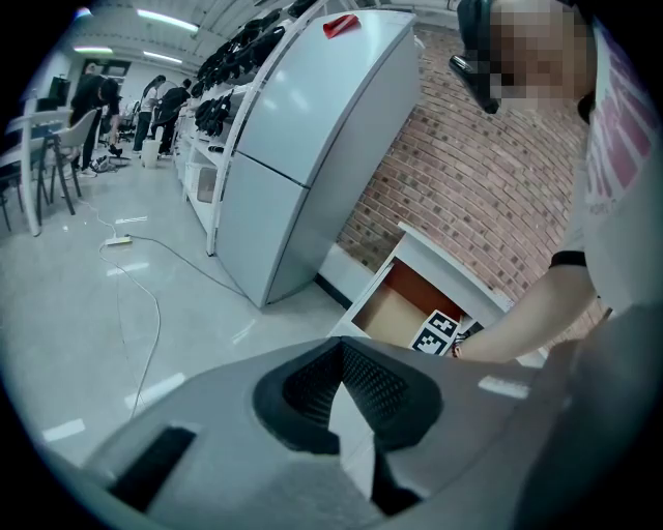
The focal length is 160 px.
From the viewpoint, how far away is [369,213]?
1012 mm

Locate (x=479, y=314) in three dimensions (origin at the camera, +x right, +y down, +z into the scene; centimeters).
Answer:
(40.3, 15.0, 34.1)

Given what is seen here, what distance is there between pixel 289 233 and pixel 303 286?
2.034ft

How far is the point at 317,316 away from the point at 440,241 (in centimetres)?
90.2

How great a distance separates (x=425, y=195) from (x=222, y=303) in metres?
1.31

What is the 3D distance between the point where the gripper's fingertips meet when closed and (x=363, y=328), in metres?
0.36

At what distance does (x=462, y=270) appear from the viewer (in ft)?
1.04

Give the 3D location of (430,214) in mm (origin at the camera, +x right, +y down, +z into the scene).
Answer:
(553, -280, 830)

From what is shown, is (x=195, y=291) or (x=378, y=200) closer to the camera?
(x=195, y=291)

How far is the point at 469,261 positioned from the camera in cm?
76.1

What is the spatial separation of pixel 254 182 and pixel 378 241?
79.4 cm

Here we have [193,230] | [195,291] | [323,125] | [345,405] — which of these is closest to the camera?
[323,125]

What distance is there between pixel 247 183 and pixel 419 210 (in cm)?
93.5

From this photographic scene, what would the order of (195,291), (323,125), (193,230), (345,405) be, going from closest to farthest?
(323,125)
(345,405)
(195,291)
(193,230)

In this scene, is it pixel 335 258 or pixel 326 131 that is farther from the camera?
pixel 335 258

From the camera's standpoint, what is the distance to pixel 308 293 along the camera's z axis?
3.640 ft

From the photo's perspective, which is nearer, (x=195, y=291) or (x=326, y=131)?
(x=326, y=131)

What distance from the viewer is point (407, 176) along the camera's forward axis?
2.770 ft

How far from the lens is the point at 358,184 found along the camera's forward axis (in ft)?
2.68

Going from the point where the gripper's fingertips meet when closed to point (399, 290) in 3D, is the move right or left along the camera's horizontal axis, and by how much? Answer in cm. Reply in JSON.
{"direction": "right", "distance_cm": 21.8}

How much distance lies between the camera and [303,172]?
1.555 ft

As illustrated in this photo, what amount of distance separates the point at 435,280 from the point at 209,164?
1720mm

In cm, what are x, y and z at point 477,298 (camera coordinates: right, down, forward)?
(38.4, 10.2, 34.0)

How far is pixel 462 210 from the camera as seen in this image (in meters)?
0.73

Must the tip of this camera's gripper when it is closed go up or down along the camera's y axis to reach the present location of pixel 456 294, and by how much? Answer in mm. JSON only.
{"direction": "down", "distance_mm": 40}

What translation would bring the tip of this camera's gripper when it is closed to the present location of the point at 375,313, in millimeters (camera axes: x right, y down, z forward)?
(113, 110, 364)

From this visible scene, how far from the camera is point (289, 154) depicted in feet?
1.58
